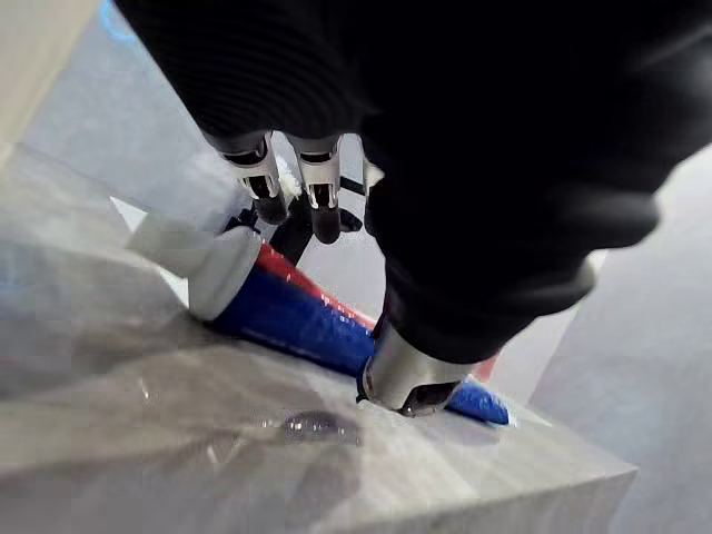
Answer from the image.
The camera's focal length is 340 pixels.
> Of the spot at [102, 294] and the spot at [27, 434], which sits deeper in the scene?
The spot at [102, 294].
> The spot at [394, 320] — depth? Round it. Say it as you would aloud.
Seven centimetres.
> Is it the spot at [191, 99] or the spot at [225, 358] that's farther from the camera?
The spot at [225, 358].
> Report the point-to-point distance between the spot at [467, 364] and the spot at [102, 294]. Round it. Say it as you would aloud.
Eleven centimetres.
